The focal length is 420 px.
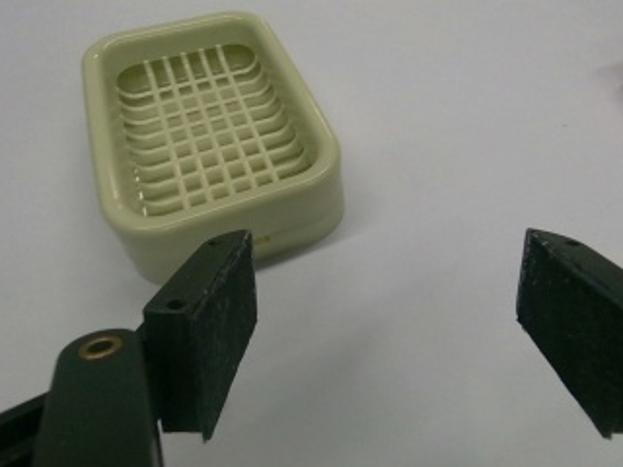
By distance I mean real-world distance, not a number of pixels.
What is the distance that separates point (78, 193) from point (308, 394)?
0.132 m

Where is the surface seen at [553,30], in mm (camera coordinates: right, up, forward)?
(150, 126, 250)

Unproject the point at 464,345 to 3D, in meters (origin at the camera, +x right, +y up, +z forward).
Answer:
(0.054, -0.039, 0.144)

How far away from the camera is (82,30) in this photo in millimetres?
262

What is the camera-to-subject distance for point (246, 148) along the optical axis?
0.182 metres

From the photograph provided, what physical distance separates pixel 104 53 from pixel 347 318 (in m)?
0.159

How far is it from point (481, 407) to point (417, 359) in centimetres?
2.5

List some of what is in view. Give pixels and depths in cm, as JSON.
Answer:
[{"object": "soap dish", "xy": [213, 137], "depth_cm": 18.3}]

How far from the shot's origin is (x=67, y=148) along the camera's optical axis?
20.6cm

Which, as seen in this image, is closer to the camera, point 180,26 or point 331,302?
point 331,302

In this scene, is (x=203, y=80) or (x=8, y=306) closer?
(x=8, y=306)

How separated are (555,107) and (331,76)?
119 millimetres

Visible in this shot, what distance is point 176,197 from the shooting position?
0.541 feet

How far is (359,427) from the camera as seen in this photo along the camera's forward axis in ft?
0.431

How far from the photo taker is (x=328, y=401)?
0.136m

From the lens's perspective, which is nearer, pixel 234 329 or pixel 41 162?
pixel 234 329

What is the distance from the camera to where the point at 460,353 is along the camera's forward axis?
14.3cm

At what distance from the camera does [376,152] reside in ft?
0.647
